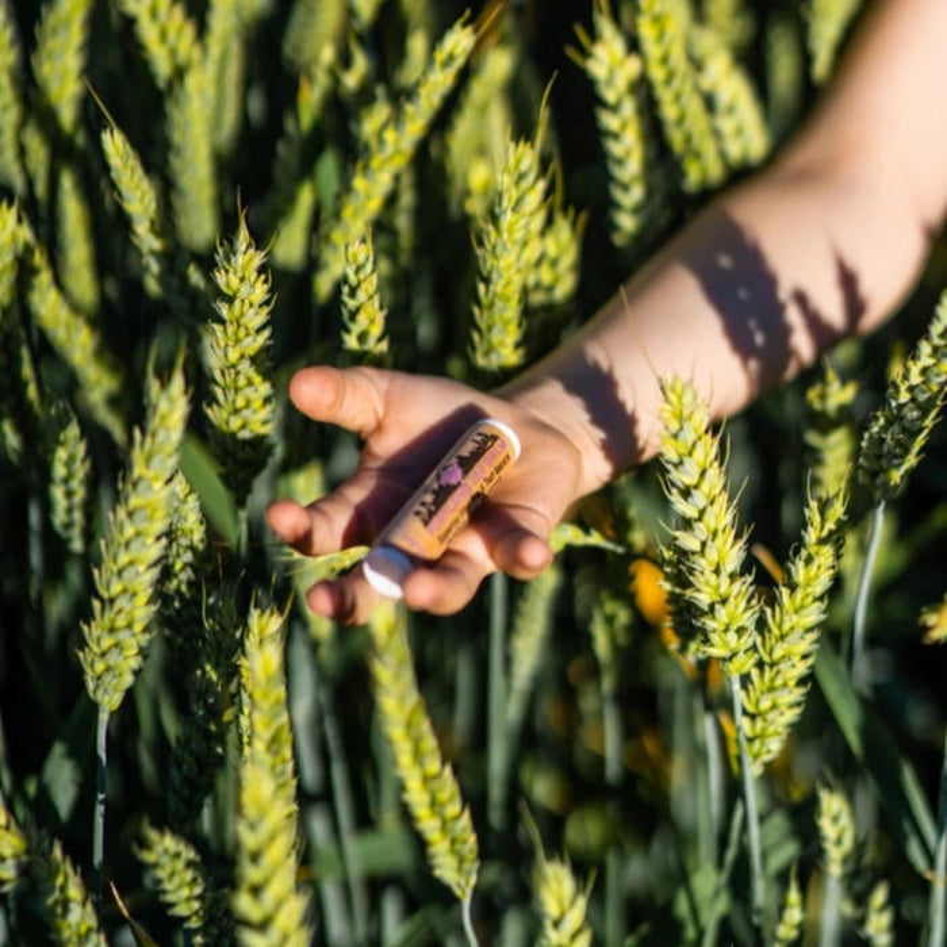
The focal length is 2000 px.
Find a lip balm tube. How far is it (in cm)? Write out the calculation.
Position in the image: (441, 505)
Opposite edges: (372, 586), (507, 425)
Apparent size = sqrt((507 - 372)^2 + (586 - 425)^2) = 210 px
Actual size: about 6.1 cm
Distance from the camera = focal length * actual size / apparent size = 2000 * 6.1 / 210 = 58.1 cm
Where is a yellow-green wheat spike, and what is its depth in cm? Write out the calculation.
Position in the image: (134, 549)
Opposite edges: (102, 706), (177, 365)
Apparent size = sqrt((177 - 102)^2 + (706 - 365)^2) = 349 px
Actual size: about 9.0 cm
Distance from the camera = focal length * actual size / apparent size = 2000 * 9.0 / 349 = 51.6 cm
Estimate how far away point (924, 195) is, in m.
0.814
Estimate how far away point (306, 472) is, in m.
0.673
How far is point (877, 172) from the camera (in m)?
0.794
